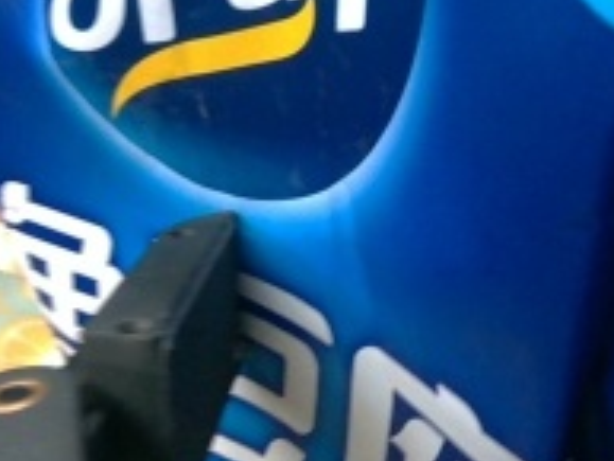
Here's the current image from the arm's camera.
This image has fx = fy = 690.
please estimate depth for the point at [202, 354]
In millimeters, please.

I'd say 79 mm.

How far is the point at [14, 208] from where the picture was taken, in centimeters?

Roughly 12.3 cm.

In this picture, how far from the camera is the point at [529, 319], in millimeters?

Maybe 63 mm.

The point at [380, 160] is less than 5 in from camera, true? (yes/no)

Yes

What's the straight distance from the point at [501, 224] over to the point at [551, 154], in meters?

Roughly 0.011 m.

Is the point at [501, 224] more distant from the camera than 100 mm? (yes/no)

No

